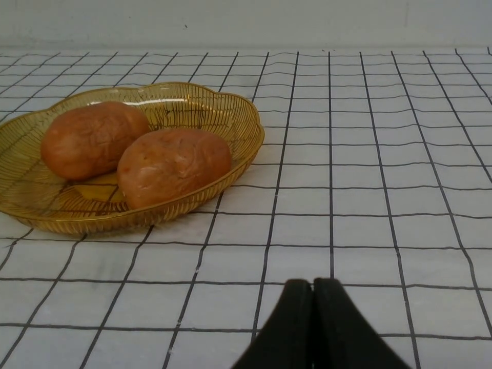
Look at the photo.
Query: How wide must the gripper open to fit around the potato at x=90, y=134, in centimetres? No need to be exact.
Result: around 6 centimetres
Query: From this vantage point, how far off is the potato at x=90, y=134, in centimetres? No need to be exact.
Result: around 40 centimetres
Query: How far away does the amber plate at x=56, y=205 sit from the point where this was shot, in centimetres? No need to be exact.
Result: around 40 centimetres
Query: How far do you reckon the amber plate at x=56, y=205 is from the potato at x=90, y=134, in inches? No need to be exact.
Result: around 3 inches
